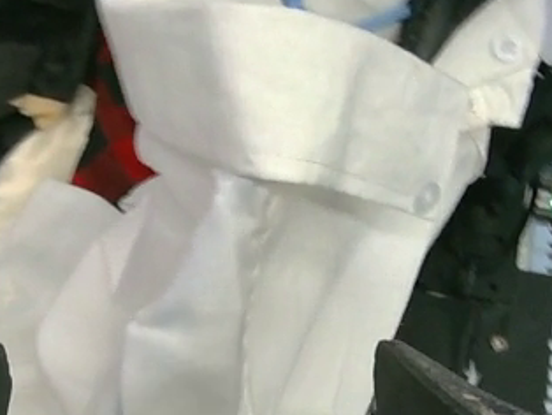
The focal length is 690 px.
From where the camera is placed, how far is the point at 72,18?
21.21 inches

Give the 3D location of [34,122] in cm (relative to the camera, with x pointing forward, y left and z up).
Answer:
(58.1, 20.9, 7.4)

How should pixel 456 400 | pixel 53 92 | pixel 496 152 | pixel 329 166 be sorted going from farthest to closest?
pixel 53 92, pixel 496 152, pixel 329 166, pixel 456 400

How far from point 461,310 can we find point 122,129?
0.295 metres

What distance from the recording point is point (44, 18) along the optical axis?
21.04 inches

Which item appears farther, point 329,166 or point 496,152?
point 496,152

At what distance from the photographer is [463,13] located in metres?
0.238

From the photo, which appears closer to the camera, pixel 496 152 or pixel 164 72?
pixel 164 72

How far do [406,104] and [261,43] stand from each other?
0.192 feet

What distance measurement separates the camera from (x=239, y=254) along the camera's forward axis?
0.576 feet

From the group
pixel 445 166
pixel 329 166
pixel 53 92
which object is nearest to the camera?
pixel 329 166

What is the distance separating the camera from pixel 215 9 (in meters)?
0.160

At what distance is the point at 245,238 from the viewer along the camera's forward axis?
17.6cm

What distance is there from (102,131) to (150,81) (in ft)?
1.200

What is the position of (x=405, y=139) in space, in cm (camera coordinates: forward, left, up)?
(20.9, -3.7, 2.0)

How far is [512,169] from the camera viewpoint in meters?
0.463

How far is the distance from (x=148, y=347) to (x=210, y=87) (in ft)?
0.220

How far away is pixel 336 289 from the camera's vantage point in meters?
0.251

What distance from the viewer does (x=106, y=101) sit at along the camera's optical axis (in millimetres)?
551

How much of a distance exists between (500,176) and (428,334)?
0.398 feet

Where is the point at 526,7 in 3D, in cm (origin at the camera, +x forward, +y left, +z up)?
(27.4, -9.3, 7.4)

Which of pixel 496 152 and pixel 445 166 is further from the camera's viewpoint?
pixel 496 152

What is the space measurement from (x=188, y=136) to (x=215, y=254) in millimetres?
35
